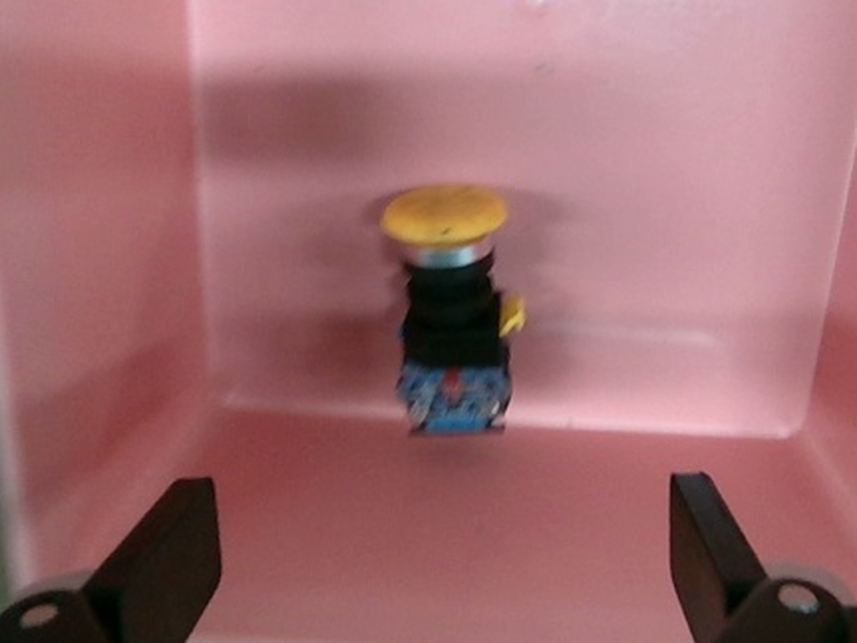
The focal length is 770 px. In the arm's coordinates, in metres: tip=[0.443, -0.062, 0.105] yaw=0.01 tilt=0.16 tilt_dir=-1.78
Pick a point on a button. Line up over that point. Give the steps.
Button: at (448, 315)
Where the gripper would land: (467, 327)
Gap right in the picture ≈ -0.007 m
Gap up in the picture ≈ 0.004 m
Picture right, in the arm's axes = (cos(yaw), sin(yaw)) = (cos(0.01), sin(0.01)) = (1.000, 0.010)
Picture up, in the arm's axes = (-sin(yaw), cos(yaw)) = (-0.010, 1.000)
Move = gap right × picture right + gap up × picture up = -0.007 × (1.000, 0.010) + 0.004 × (-0.010, 1.000) = (-0.007, 0.004) m
Goal = tip + move = (0.443, -0.062) + (-0.007, 0.004) = (0.436, -0.058) m
Distance to move = √((-0.007)² + 0.004²) = 0.008 m
Lined up already (within 0.02 m)? 0.008 < 0.02, so yes
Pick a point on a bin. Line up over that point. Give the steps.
Bin: at (74, 126)
Where the gripper would land: (467, 327)
Gap right in the picture ≈ -0.096 m
Gap up in the picture ≈ 0.071 m
Picture right, in the arm's axes = (cos(yaw), sin(yaw)) = (cos(0.01), sin(0.01)) = (1.000, 0.010)
Picture up, in the arm's axes = (-sin(yaw), cos(yaw)) = (-0.010, 1.000)
Move = gap right × picture right + gap up × picture up = -0.096 × (1.000, 0.010) + 0.071 × (-0.010, 1.000) = (-0.097, 0.070) m
Goal = tip + move = (0.443, -0.062) + (-0.097, 0.070) = (0.346, 0.008) m
Distance to move = √((-0.097)² + 0.070²) = 0.120 m
Lined up already (within 0.02 m)? 0.120 ≥ 0.02, so no
